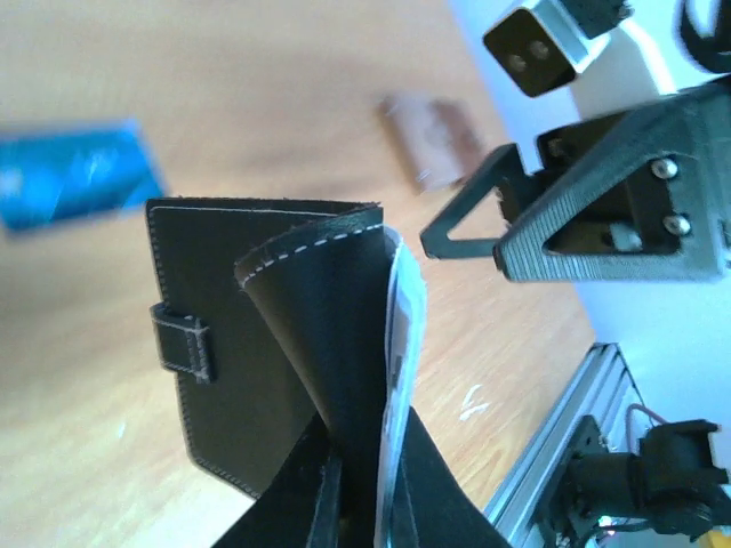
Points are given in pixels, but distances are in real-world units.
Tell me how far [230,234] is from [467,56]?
2.205 ft

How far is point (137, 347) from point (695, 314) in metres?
0.738

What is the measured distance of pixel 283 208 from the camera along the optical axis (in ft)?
0.351

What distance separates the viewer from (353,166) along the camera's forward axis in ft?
1.319

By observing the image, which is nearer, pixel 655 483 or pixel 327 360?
pixel 327 360

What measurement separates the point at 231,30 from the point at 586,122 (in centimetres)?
28.0

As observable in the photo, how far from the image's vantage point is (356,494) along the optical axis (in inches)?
2.99

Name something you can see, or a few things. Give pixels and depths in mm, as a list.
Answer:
- blue card (72, 176): 236 mm

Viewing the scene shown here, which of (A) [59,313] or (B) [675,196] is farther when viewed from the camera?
(A) [59,313]

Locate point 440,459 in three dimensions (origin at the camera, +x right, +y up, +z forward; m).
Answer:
(0.012, -0.029, 0.069)

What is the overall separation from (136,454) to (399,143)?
1.195 feet

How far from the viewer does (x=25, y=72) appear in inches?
9.28

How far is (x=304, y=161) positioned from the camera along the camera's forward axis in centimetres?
36.1

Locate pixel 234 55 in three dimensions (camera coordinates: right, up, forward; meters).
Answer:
(-0.098, 0.167, 0.343)

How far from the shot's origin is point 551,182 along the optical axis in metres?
0.240

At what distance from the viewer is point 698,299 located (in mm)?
644

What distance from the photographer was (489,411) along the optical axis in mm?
433

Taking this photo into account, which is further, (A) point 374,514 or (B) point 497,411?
(B) point 497,411
